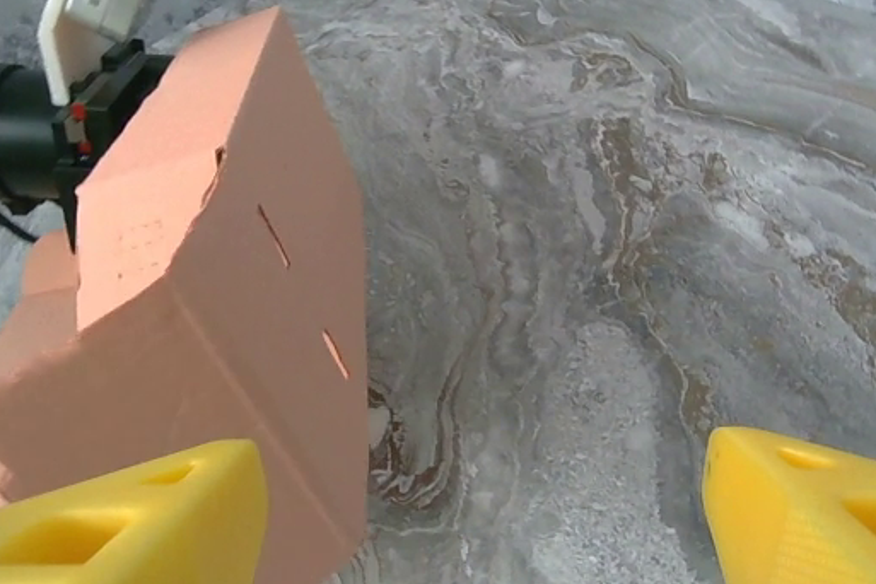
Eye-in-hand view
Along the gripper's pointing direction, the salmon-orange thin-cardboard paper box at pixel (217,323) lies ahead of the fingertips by 4.9 centimetres.
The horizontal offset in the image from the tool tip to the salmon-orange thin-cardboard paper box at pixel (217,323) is 5.6 centimetres left.
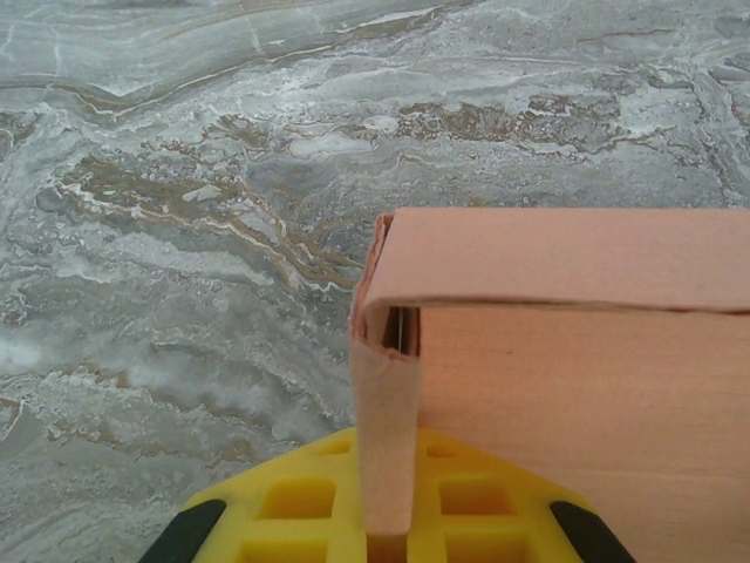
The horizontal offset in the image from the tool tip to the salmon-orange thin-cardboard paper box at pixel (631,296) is 2.9 centimetres right.
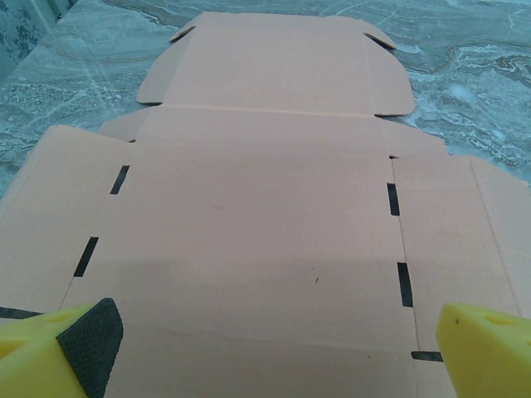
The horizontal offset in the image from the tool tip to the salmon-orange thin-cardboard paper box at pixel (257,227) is 0.9 centimetres left.
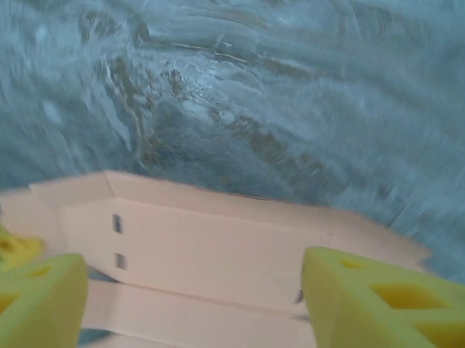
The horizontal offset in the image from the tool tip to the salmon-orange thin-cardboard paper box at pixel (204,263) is 1.1 centimetres right.
